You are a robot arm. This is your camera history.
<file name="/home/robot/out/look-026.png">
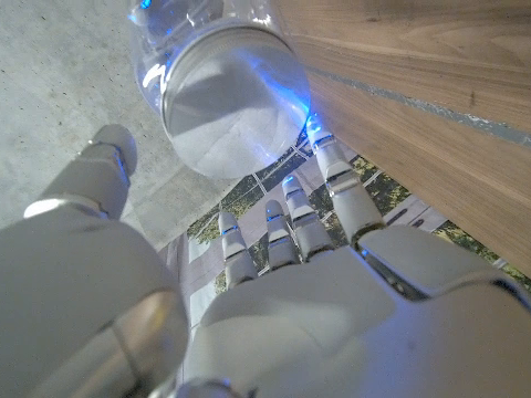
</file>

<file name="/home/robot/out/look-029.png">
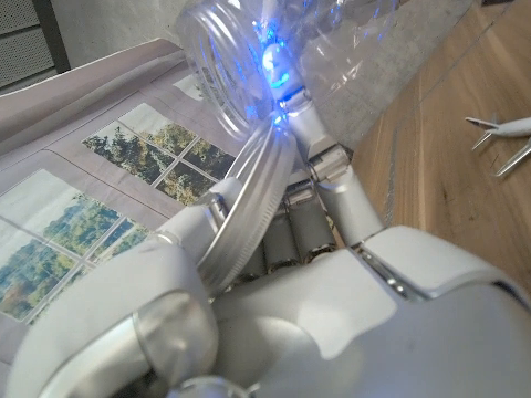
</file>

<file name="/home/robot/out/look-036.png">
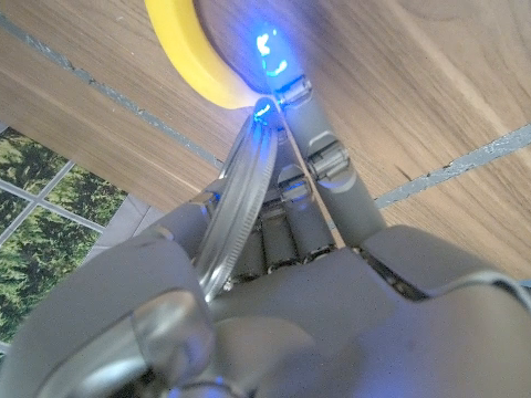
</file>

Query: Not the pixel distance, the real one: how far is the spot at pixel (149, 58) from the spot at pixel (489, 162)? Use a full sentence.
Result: The direct distance between the spot at pixel (149, 58) and the spot at pixel (489, 162) works out to 0.333 meters.
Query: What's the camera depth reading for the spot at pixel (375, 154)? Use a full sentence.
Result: The distance between the lens and the spot at pixel (375, 154) is 0.246 meters.
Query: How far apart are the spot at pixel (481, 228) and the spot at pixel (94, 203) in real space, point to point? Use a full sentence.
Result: The distance from the spot at pixel (481, 228) to the spot at pixel (94, 203) is 0.620 meters.
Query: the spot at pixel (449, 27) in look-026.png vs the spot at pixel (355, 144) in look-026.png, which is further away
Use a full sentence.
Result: Of the spot at pixel (449, 27) in look-026.png and the spot at pixel (355, 144) in look-026.png, the one with the larger depth is the spot at pixel (355, 144) in look-026.png.
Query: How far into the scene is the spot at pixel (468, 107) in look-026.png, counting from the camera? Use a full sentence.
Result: The scene depth at the spot at pixel (468, 107) in look-026.png is 0.307 meters.
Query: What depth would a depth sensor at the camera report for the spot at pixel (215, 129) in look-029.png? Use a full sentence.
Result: Relative to the camera, the spot at pixel (215, 129) in look-029.png sits at a depth of 0.833 meters.
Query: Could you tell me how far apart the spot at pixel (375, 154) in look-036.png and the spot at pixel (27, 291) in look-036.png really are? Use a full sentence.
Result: A straight line from the spot at pixel (375, 154) in look-036.png to the spot at pixel (27, 291) in look-036.png would be 0.544 meters long.
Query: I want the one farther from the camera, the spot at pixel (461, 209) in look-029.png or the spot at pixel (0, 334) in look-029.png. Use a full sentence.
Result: For the spot at pixel (461, 209) in look-029.png versus the spot at pixel (0, 334) in look-029.png, the deeper object is the spot at pixel (0, 334) in look-029.png.
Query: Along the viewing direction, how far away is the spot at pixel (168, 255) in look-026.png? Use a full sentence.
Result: The distance from the camera to the spot at pixel (168, 255) in look-026.png is 1.055 meters.
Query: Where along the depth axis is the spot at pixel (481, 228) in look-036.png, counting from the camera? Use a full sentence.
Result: The estimated depth of the spot at pixel (481, 228) in look-036.png from the camera is 0.273 meters.
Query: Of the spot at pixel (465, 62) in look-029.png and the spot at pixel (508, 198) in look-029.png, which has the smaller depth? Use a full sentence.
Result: Between the spot at pixel (465, 62) in look-029.png and the spot at pixel (508, 198) in look-029.png, the one closer to the camera is the spot at pixel (508, 198) in look-029.png.
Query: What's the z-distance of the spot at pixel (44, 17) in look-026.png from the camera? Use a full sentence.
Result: Looking through the camera, the spot at pixel (44, 17) in look-026.png is about 0.715 meters away.
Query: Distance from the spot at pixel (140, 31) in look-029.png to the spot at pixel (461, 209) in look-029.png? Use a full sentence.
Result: In the real scene, the spot at pixel (461, 209) in look-029.png and the spot at pixel (140, 31) in look-029.png are separated by 1.286 meters, point to point.
